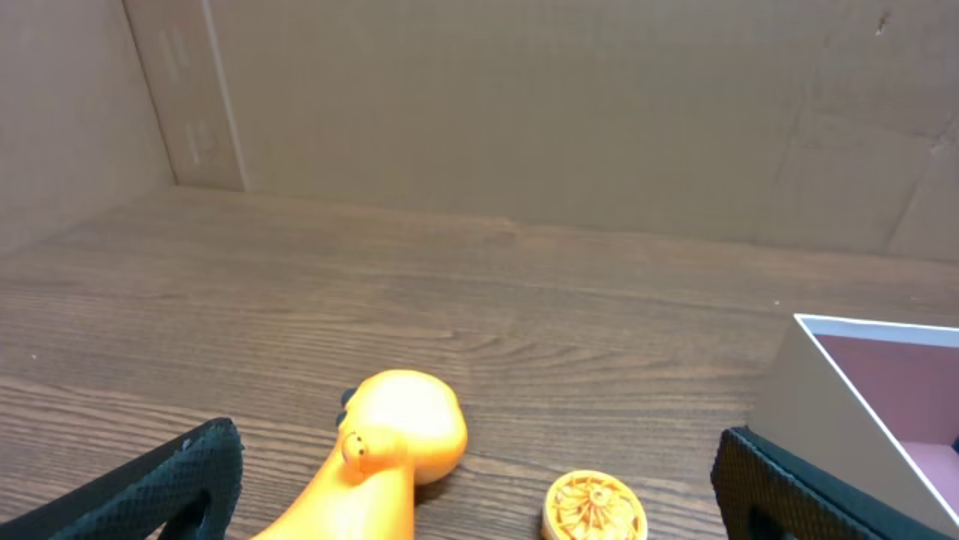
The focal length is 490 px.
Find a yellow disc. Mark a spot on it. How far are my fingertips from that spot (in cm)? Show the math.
Where the fingertips would meet: pixel (477, 444), depth ≈ 9.5 cm
Yellow disc: pixel (591, 504), depth ≈ 24.8 cm
Forward = object depth - fingertip depth = 24.8 - 9.5 = 15.3 cm
Right of the fingertips ≈ 5.7 cm
Down from the fingertips ≈ 8.5 cm
Distance = √(forward² + right² + down²) = √(15.3² + 5.7² + 8.5²) = 18.4 cm
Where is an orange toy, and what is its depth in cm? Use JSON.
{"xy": [400, 441], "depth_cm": 23.1}
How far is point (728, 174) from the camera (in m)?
0.55
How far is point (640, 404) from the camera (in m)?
0.34
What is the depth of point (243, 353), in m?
0.38
